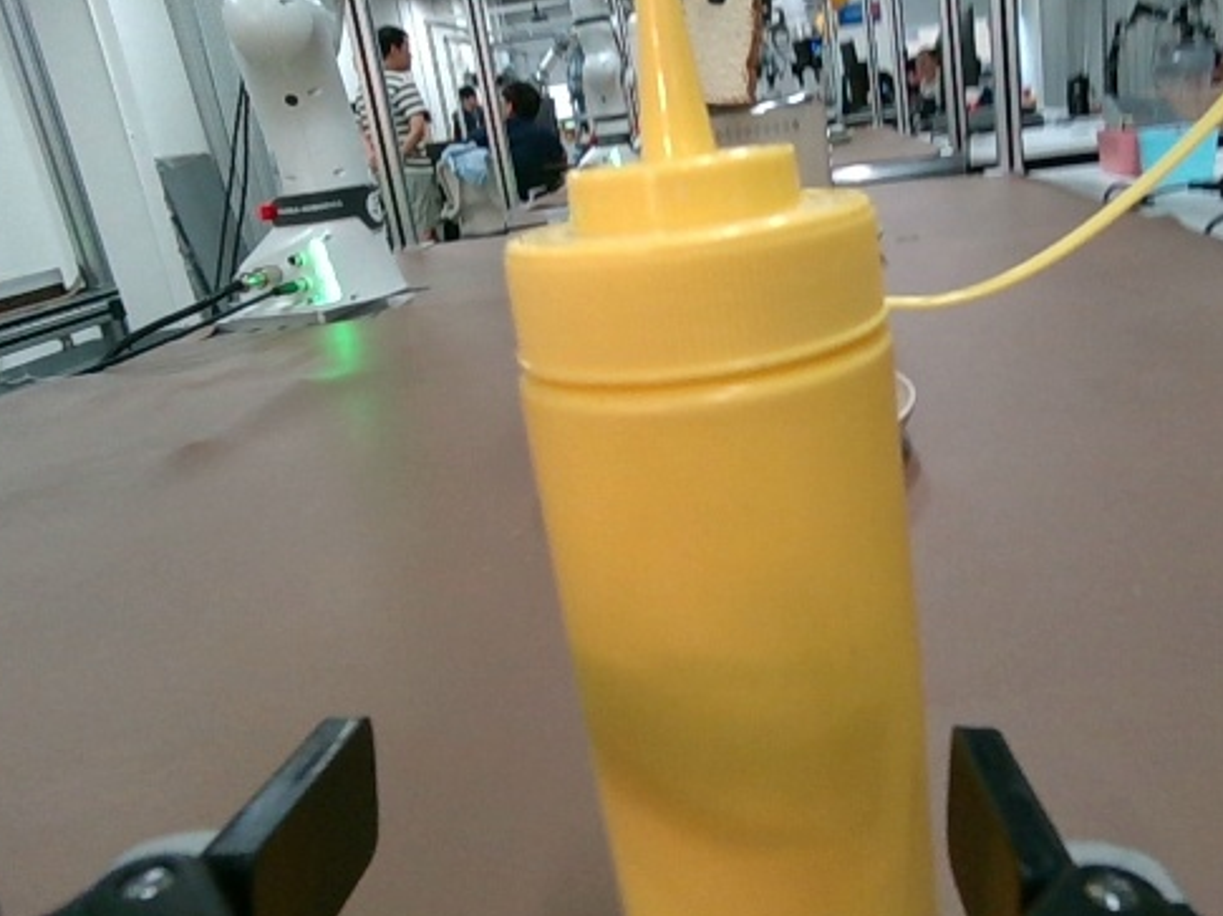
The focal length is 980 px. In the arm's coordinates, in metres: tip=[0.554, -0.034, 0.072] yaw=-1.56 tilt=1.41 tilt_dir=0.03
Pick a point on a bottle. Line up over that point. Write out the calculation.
Bottle: at (717, 541)
Spot straight below the gripper: (670, 745)
Gap right in the image ≈ 0.014 m
Gap up in the image ≈ -0.012 m (as if seen from straight overhead; perspective puts the point's pixel above the landing spot)
Image right, in the arm's axes = (cos(yaw), sin(yaw)) = (cos(-1.56), sin(-1.56)) = (0.011, -1.000)
Image up, in the arm's axes = (-sin(yaw), cos(yaw)) = (1.000, 0.011)
Move = gap right × image right + gap up × image up = 0.014 × (0.011, -1.000) + (-0.012) × (1.000, 0.011) = (-0.012, -0.014) m
New position = tip + move = (0.554, -0.034) + (-0.012, -0.014) = (0.542, -0.048) m
Length of the move = √((-0.012)² + (-0.014)²) = 0.018 m
Lined up to begin with (within 0.02 m)? 0.018 < 0.02, so yes
